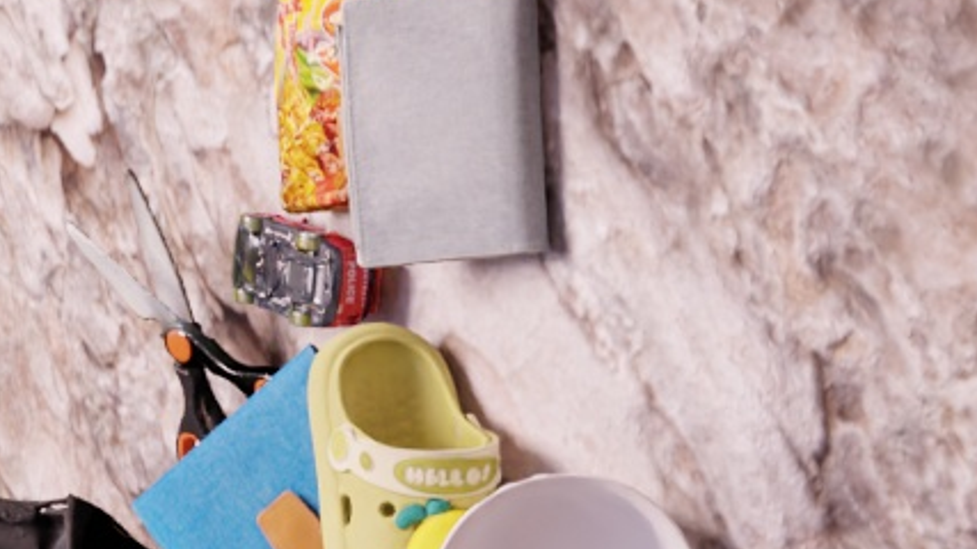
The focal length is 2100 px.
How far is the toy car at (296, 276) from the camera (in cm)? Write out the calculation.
Edge pixels: (231, 274), (378, 274)
Real span ~ 7.8 cm
Span in the image = 378 - 231 = 147 px
Distance from the camera = focal length * real span / span in the image = 2100 * 7.8 / 147 = 111.4 cm
